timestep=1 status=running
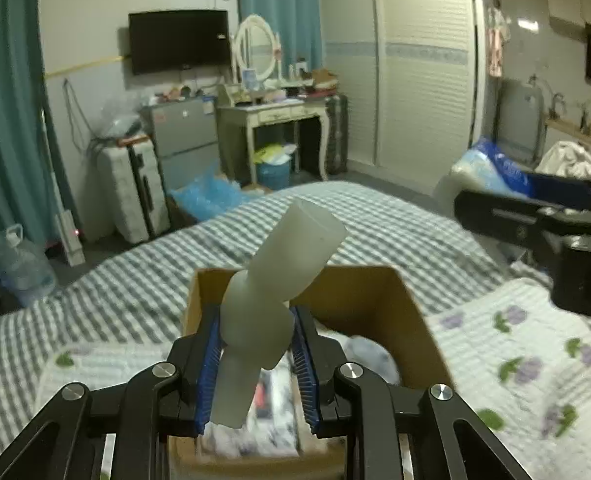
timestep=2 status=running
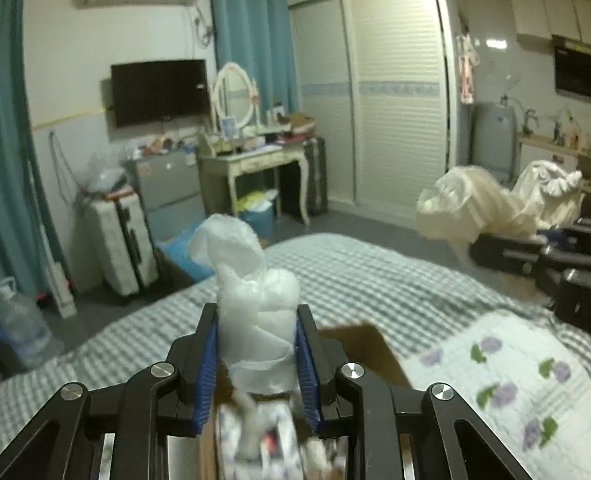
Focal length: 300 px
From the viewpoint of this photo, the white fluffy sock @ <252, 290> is 104 millimetres away.
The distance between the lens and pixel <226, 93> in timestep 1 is 1844 millimetres.
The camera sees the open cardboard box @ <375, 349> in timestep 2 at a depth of 359 millimetres.
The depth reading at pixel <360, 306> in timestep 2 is 531 millimetres.
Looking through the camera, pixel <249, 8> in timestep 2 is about 1992 millimetres away.
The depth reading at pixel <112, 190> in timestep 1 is 1425 millimetres.
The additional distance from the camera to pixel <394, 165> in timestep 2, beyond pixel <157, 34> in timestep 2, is 698 millimetres.
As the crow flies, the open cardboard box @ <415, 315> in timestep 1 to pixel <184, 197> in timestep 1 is 1417 millimetres.
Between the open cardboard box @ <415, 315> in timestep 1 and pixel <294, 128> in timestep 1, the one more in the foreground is the open cardboard box @ <415, 315> in timestep 1.
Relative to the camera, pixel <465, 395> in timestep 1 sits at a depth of 287 millimetres.
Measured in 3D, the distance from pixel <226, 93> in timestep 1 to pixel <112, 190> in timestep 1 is 1002 millimetres.
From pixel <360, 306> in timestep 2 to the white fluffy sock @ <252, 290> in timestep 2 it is 459 millimetres.
